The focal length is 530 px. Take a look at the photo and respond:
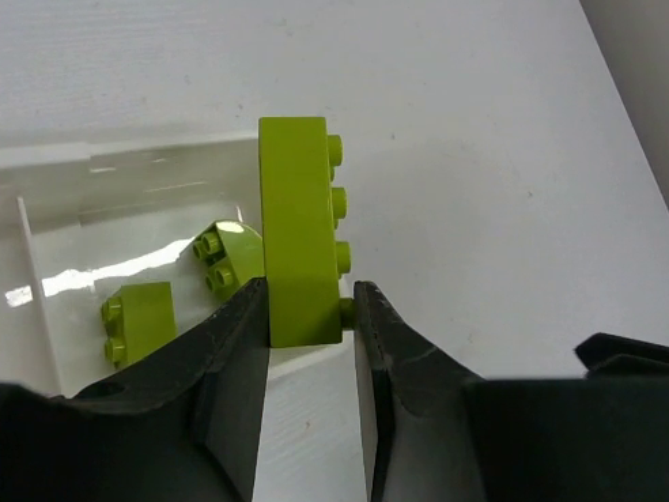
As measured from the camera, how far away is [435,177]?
34.7 cm

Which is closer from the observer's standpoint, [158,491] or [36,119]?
[158,491]

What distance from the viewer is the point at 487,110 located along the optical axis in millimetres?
388

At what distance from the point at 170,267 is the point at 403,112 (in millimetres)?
184

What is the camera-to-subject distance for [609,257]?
1.381ft

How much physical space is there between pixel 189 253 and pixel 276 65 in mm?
125

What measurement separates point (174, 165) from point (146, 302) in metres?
0.056

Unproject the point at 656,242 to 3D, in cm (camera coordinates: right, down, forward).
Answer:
(28.2, -0.7, 45.9)

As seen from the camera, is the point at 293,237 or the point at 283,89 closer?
the point at 293,237

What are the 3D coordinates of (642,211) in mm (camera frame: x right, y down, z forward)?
(270, -35, 459)

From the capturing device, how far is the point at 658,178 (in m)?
0.500

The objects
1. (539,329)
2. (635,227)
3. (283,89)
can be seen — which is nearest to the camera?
(283,89)

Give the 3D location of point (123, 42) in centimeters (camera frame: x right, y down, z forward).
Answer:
(-10.6, -10.4, 26.3)

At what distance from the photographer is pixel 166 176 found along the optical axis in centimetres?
22.4

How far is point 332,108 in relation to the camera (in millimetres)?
318

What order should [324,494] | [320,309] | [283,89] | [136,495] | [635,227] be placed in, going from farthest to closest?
1. [635,227]
2. [283,89]
3. [324,494]
4. [320,309]
5. [136,495]

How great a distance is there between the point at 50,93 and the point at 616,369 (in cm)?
25.3

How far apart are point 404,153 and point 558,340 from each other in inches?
6.71

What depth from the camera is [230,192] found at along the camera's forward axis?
0.263 meters

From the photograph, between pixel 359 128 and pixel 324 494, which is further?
pixel 359 128

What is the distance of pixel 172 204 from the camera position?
25.2 centimetres

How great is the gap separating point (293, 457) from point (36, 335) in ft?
0.420

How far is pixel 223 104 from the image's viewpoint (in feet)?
0.929
